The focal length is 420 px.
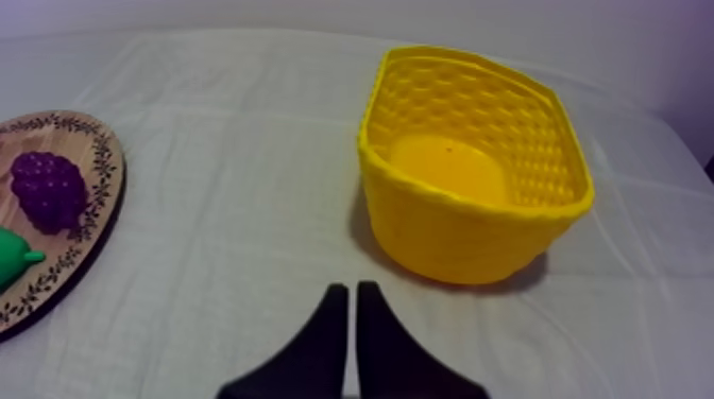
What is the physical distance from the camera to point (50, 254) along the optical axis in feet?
0.840

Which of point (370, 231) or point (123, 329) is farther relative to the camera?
point (370, 231)

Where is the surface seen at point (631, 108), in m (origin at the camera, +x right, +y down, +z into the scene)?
(0.463, -0.164, 0.611)

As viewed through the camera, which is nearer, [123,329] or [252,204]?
[123,329]

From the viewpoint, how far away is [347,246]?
324mm

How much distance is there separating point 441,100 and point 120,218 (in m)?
0.326

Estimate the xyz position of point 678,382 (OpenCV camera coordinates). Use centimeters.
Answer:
(27.6, 16.2, 26.7)

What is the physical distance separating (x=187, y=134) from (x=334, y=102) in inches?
6.58

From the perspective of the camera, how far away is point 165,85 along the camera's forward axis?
0.442 meters

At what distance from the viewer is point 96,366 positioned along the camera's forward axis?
0.216 metres

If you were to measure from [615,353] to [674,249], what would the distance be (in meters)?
0.192

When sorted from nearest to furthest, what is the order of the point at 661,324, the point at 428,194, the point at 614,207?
1. the point at 428,194
2. the point at 661,324
3. the point at 614,207

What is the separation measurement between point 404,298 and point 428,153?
176 mm

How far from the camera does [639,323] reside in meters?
0.308

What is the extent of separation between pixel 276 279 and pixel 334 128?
7.46 inches

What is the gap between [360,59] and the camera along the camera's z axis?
0.537 meters

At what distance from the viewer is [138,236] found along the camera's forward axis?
0.967ft

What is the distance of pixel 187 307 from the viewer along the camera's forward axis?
26.3 centimetres

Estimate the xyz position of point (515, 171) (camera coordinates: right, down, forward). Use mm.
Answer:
(148, -30, 398)

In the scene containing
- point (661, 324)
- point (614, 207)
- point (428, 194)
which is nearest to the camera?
point (428, 194)

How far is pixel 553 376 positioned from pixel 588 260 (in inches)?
5.29

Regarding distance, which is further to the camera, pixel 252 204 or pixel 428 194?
pixel 252 204

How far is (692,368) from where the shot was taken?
27.7 centimetres
